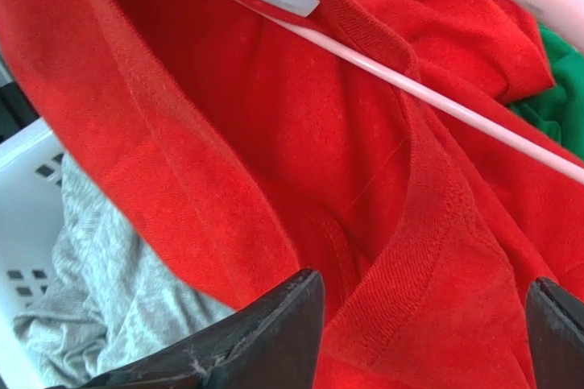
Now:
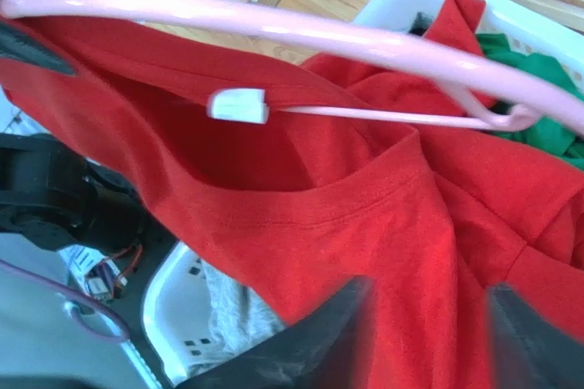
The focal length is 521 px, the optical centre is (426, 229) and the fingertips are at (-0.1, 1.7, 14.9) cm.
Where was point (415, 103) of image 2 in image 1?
[441, 54]
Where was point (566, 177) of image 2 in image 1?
out of view
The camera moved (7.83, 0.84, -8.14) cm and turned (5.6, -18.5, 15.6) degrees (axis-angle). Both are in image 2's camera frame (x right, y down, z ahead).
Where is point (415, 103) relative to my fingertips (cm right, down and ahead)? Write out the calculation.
In image 1: (441, 54)
Lens distortion: small
With the camera's turn undone = (441, 54) rotated by (-5.6, 18.5, -15.6) degrees = (569, 81)
Parallax in x = 569 − 415 = 154 px
Pixels from centre = 569 − 426 = 143 px
Depth = (focal length × move right − pixels from centre × move ahead) / parallax = (521 × 7.83 − 143 × (-8.14)) / 154 = (4079.43 − (-1164.02)) / 154 = 5243.45 / 154 = 34.0 cm
Right of the camera = (x − centre x) × depth / focal length = (415 − 426) × 34.0 / 521 = -0.7 cm
Down from the camera = (y − centre y) × depth / focal length = (103 − 229) × 34.0 / 521 = -8.2 cm
Offset = (right, down, depth) − fingertips = (-0.7, -8.2, 34.0) − (-0.1, 1.7, 14.9) = (-0.6, -9.9, 19.1) cm
Would closing now pinch that exact spot? no
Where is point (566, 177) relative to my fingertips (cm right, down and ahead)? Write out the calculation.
In image 1: out of view, so can't triangulate
Depth by eye ≈ 27.5 cm
Right of the camera = (x − centre x) × depth / focal length = (566 − 426) × 27.5 / 521 = 7.4 cm
Down from the camera = (y − centre y) × depth / focal length = (177 − 229) × 27.5 / 521 = -2.7 cm
Offset = (right, down, depth) − fingertips = (7.4, -2.7, 27.5) − (-0.1, 1.7, 14.9) = (7.5, -4.4, 12.6) cm
Would closing now pinch that exact spot? no
